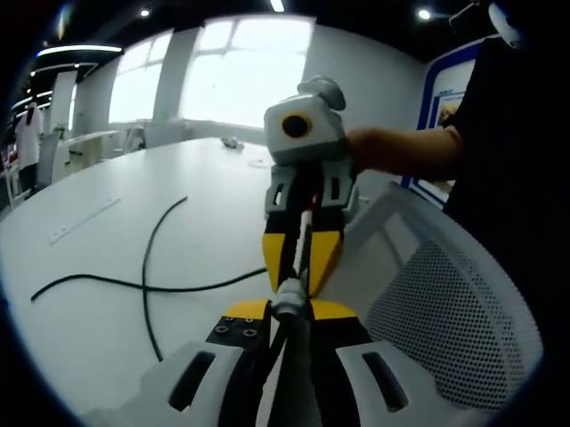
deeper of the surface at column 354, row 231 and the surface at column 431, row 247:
The surface at column 354, row 231.
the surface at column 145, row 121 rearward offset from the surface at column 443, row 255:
199.4cm.
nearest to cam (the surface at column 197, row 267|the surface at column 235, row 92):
The surface at column 197, row 267.
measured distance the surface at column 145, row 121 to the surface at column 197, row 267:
326.1cm.
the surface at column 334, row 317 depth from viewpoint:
8.2cm.
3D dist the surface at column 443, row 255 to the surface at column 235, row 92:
260.4cm.
